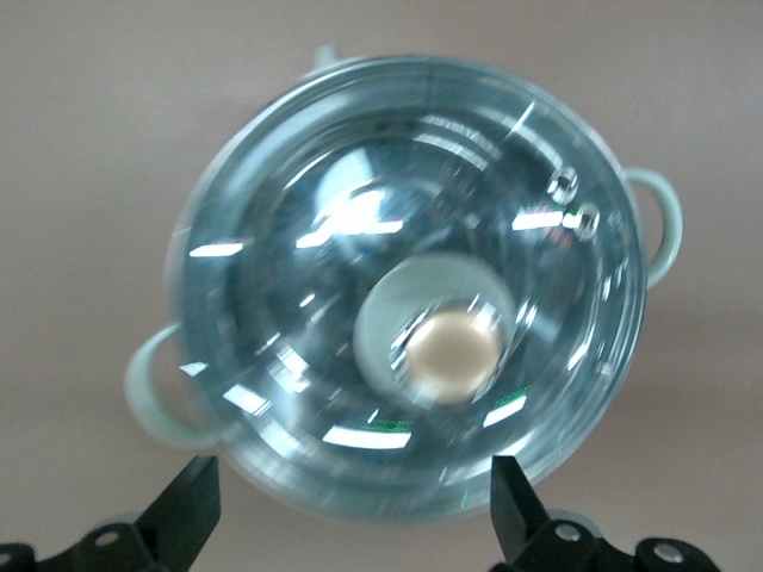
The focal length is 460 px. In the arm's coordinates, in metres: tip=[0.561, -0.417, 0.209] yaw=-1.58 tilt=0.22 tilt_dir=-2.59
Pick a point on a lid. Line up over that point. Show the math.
Lid: pixel (446, 334)
Where the gripper would land: (344, 349)
Error right in the picture ≈ 0.038 m
Error up in the picture ≈ 0.039 m
Picture right, in the arm's axes = (cos(yaw), sin(yaw)) = (cos(-1.58), sin(-1.58)) = (-0.009, -1.000)
Picture up, in the arm's axes = (-sin(yaw), cos(yaw)) = (1.000, -0.009)
Move = error right * picture right + error up * picture up = 0.038 * (-0.009, -1.000) + 0.039 * (1.000, -0.009) = (0.039, -0.038) m
New position = tip + move = (0.561, -0.417) + (0.039, -0.038) = (0.600, -0.455) m
Length of the move = sqrt(0.039^2 + (-0.038)^2) = 0.054 m
Lined up to begin with (within 0.02 m)? 0.054 >= 0.02, so no
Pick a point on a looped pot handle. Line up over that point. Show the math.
Looped pot handle: pixel (652, 181)
Where the gripper would land: (344, 349)
Error right in the picture ≈ 0.175 m
Error up in the picture ≈ 0.092 m
Picture right, in the arm's axes = (cos(yaw), sin(yaw)) = (cos(-1.58), sin(-1.58)) = (-0.009, -1.000)
Picture up, in the arm's axes = (-sin(yaw), cos(yaw)) = (1.000, -0.009)
Move = error right * picture right + error up * picture up = 0.175 * (-0.009, -1.000) + 0.092 * (1.000, -0.009) = (0.090, -0.176) m
New position = tip + move = (0.561, -0.417) + (0.090, -0.176) = (0.651, -0.593) m
Length of the move = sqrt(0.090^2 + (-0.176)^2) = 0.198 m
Lined up to begin with (within 0.02 m)? 0.198 >= 0.02, so no
